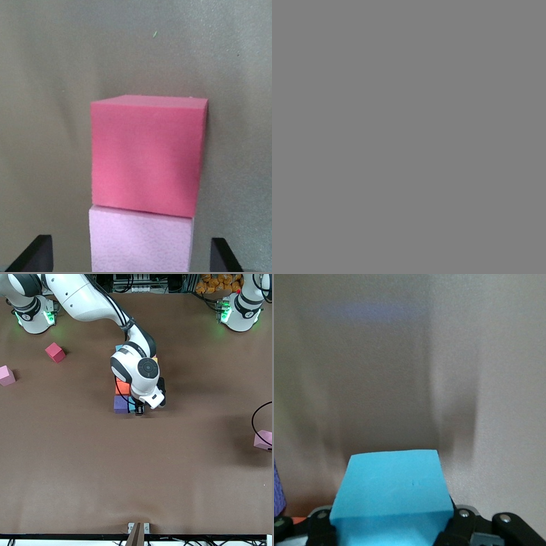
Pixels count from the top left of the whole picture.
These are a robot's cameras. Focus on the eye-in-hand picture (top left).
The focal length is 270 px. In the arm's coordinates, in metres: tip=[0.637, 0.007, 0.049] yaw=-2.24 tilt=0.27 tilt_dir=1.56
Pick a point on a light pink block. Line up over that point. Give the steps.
Light pink block: at (142, 258)
Where the gripper would land: (132, 251)
Offset right in the picture ~ 0.008 m
Offset up in the picture ~ 0.000 m
Picture right, in the arm's axes = (cos(yaw), sin(yaw)) = (cos(-2.24), sin(-2.24)) = (-0.620, -0.784)
Picture up, in the arm's axes = (-sin(yaw), cos(yaw)) = (0.784, -0.620)
Move = offset right * picture right + offset up * picture up = 0.008 * (-0.620, -0.784) + 0.000 * (0.784, -0.620) = (-0.005, -0.006) m
Target = tip + move = (0.637, 0.007) + (-0.005, -0.006) = (0.632, 0.001) m
Length of the move = sqrt((-0.005)**2 + (-0.006)**2) = 0.008 m
Already lined up (within 0.02 m)? 0.008 < 0.02, so yes
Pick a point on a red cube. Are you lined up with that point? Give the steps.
Red cube: at (148, 152)
Where the gripper would land: (132, 251)
Offset right in the picture ~ 0.012 m
Offset up in the picture ~ 0.063 m
Picture right, in the arm's axes = (cos(yaw), sin(yaw)) = (cos(-2.24), sin(-2.24)) = (-0.620, -0.784)
Picture up, in the arm's axes = (-sin(yaw), cos(yaw)) = (0.784, -0.620)
Move = offset right * picture right + offset up * picture up = 0.012 * (-0.620, -0.784) + 0.063 * (0.784, -0.620) = (0.042, -0.048) m
Target = tip + move = (0.637, 0.007) + (0.042, -0.048) = (0.679, -0.041) m
Length of the move = sqrt(0.042**2 + (-0.048)**2) = 0.064 m
Lined up (within 0.02 m)? 0.064 >= 0.02, so no
